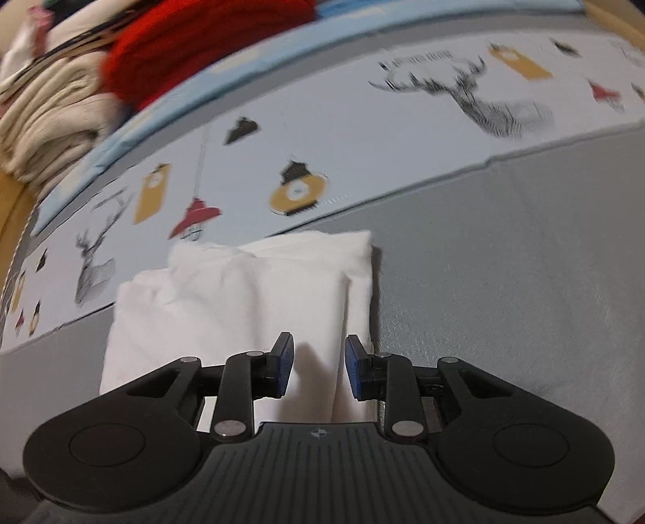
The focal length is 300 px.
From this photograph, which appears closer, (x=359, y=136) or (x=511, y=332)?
(x=511, y=332)

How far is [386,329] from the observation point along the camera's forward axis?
216 mm

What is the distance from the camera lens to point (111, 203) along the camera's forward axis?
475mm

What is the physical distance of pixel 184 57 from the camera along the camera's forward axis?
574 mm

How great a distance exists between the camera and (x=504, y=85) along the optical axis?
11.49 inches

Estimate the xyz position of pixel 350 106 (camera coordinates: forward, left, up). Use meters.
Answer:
(0.357, -0.041, 0.219)

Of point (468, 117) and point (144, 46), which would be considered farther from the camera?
point (144, 46)

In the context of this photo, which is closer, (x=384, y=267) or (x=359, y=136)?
(x=384, y=267)

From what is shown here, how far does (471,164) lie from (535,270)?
123mm

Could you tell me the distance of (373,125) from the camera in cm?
32.2

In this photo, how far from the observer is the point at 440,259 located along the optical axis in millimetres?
226

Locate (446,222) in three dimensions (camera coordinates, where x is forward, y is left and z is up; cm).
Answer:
(23.8, -10.7, 4.2)

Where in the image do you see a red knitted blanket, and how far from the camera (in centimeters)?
[194, 44], 55.0 centimeters

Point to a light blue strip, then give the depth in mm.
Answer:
(226, 77), 524 mm

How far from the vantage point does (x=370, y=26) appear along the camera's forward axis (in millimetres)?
459

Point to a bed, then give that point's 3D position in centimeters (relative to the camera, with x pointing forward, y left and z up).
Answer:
(504, 282), at (19.9, -14.1, -0.8)

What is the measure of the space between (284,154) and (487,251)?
0.257 metres

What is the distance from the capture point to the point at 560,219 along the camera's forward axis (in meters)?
0.200

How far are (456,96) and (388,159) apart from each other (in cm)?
14.6

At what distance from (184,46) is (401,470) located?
0.859 metres
